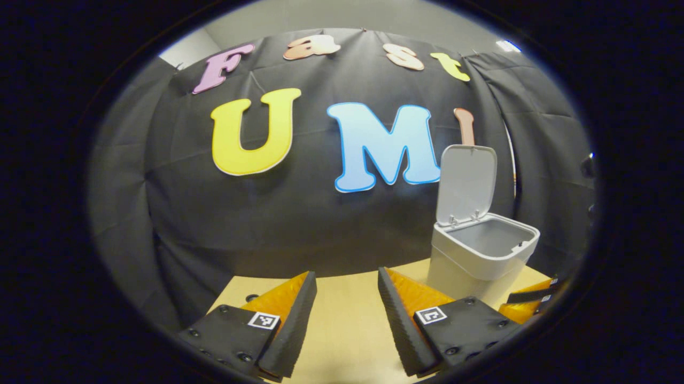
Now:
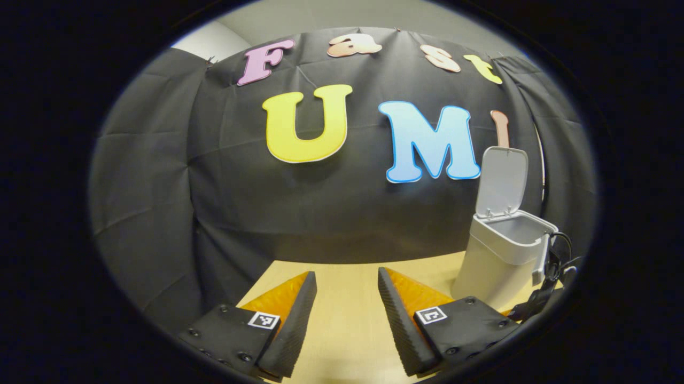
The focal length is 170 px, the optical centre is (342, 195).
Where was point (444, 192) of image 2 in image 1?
[401, 199]
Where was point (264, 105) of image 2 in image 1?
[212, 114]
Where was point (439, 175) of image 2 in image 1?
[395, 181]
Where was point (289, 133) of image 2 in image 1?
[234, 143]
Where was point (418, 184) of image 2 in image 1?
[372, 192]
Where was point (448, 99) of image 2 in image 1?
[406, 98]
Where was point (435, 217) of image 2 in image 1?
[394, 226]
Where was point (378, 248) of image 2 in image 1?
[336, 261]
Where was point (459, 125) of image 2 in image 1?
[418, 125]
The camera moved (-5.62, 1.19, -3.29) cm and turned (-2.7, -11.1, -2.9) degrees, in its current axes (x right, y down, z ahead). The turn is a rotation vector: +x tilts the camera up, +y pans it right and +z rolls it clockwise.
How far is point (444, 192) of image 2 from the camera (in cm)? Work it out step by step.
Same point in image 1: (401, 199)
Lens distortion: too large to triangulate
Estimated depth: about 48.4 cm
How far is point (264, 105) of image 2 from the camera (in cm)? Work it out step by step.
Same point in image 1: (212, 114)
Lens distortion: too large to triangulate
Estimated depth: about 46.6 cm
